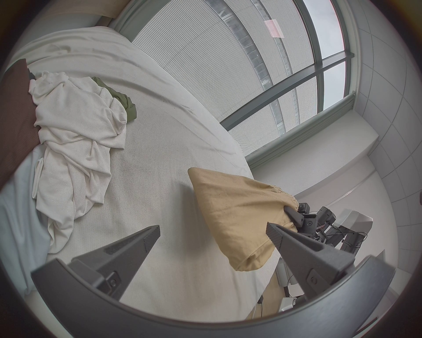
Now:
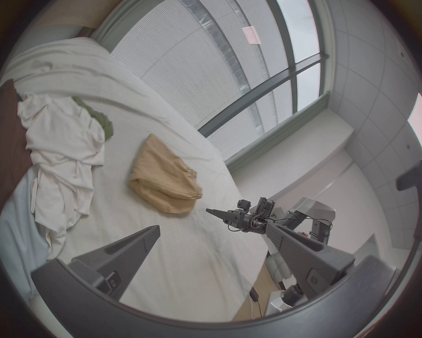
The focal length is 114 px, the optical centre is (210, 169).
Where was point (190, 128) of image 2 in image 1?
[213, 120]
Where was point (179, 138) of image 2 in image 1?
[203, 128]
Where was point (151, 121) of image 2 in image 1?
[176, 108]
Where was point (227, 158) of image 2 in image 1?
[247, 154]
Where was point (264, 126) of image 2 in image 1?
[285, 124]
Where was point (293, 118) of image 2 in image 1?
[317, 118]
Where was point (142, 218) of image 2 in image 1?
[164, 211]
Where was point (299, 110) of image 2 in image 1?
[324, 110]
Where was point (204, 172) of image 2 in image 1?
[227, 166]
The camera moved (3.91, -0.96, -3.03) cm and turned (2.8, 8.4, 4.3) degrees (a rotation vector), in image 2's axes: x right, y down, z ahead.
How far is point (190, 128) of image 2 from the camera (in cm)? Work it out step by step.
In image 1: (213, 120)
Lens distortion: small
Corrected for the turn = (213, 120) rotated by (-2.8, -8.4, -4.3) degrees = (193, 127)
Shift in x = 193 - 190 = 3 px, too small to triangulate
Estimated depth ≈ 108.1 cm
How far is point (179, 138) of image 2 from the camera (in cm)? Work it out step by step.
In image 1: (203, 128)
Lens distortion: small
Corrected for the turn = (203, 128) rotated by (-2.8, -8.4, -4.3) degrees = (183, 135)
Shift in x = 183 - 179 = 4 px, too small to triangulate
Estimated depth ≈ 68.3 cm
